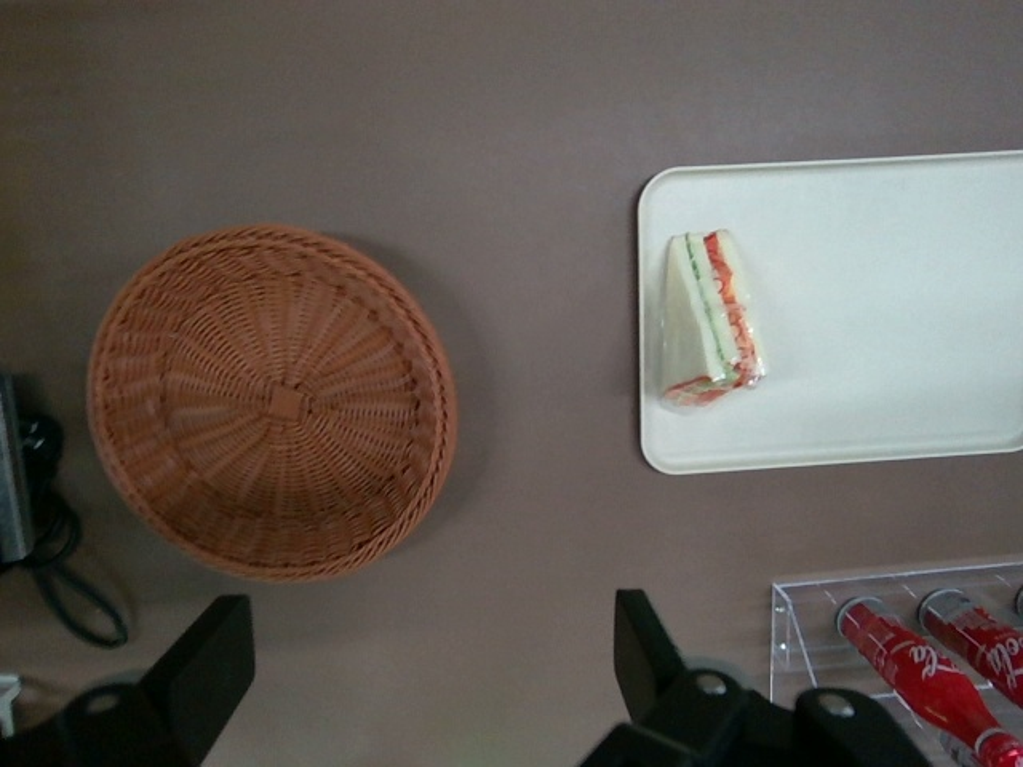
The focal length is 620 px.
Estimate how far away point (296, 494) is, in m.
0.557
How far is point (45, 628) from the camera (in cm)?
59.0
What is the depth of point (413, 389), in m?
0.539
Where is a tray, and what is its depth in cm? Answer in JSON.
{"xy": [883, 262], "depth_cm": 53.8}
